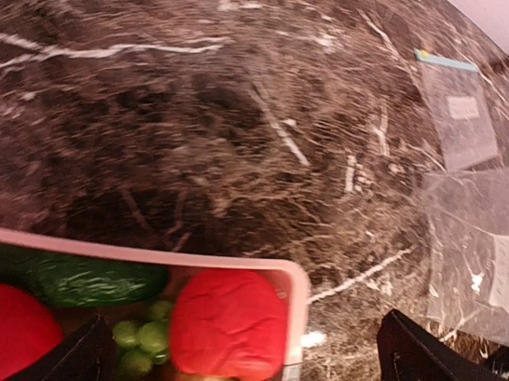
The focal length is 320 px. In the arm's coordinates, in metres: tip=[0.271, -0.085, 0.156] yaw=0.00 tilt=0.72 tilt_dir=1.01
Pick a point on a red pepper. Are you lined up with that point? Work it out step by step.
Red pepper: at (227, 323)
Where the gripper would land if lowered vertically: (189, 293)
Error right in the image ≈ 0.013 m
Error up in the image ≈ -0.012 m
Image right, in the arm's axes = (cos(yaw), sin(yaw)) = (cos(0.00), sin(0.00)) = (1.000, 0.000)
Image up, in the arm's axes = (-sin(yaw), cos(yaw)) = (0.000, 1.000)
Move = error right × image right + error up × image up = 0.013 × (1.000, 0.000) + (-0.012) × (0.000, 1.000) = (0.013, -0.012) m
Target = tip + move = (0.271, -0.085) + (0.013, -0.012) = (0.284, -0.097) m
Length of the move = √(0.013² + (-0.012)²) = 0.018 m
Lined up (within 0.02 m)? 0.018 < 0.02, so yes
